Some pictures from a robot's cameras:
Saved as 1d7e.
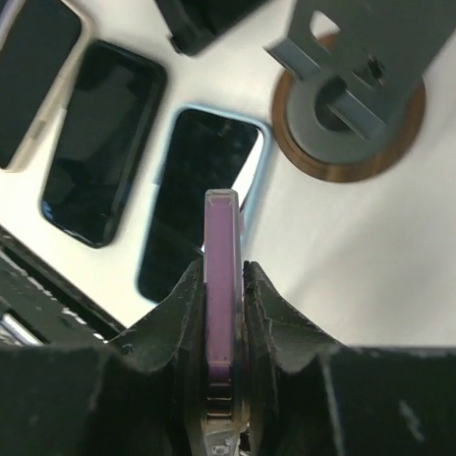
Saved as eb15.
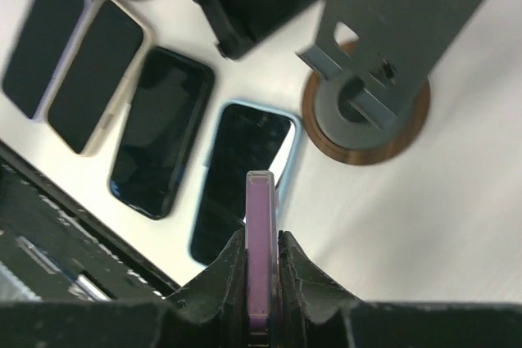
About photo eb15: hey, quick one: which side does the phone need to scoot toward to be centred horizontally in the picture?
right
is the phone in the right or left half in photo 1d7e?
left
